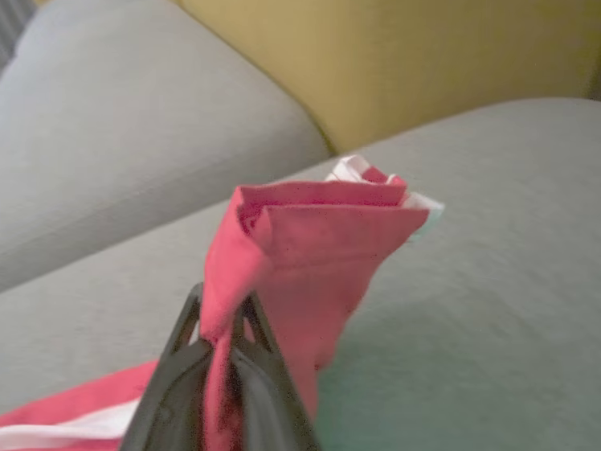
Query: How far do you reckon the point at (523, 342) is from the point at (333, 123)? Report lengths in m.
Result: 0.367 m
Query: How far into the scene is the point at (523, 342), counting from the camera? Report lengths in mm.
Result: 191 mm
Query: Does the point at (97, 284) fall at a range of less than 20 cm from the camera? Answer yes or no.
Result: No
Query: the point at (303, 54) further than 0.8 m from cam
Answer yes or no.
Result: No
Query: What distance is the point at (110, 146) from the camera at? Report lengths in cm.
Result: 46.7 cm
